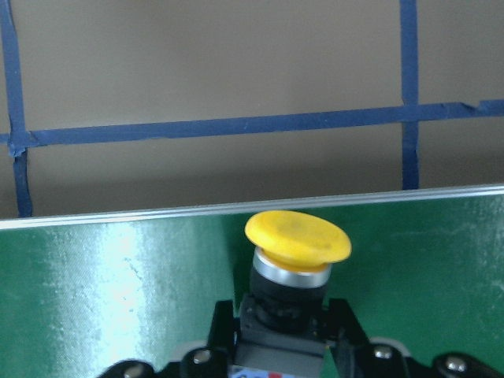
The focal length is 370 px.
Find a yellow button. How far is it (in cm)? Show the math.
Position in the image: (300, 242)
Opposite edges: (245, 228), (348, 254)
Span in pixels = √((348 - 245)² + (254 - 228)²) = 106 px
Actual span ≈ 4.2 cm
Distance from the camera = focal length × actual span / span in pixels = 370 × 4.2 / 106 = 14.7 cm
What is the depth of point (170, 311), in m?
0.169
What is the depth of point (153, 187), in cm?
23.2
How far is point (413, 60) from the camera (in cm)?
22.0
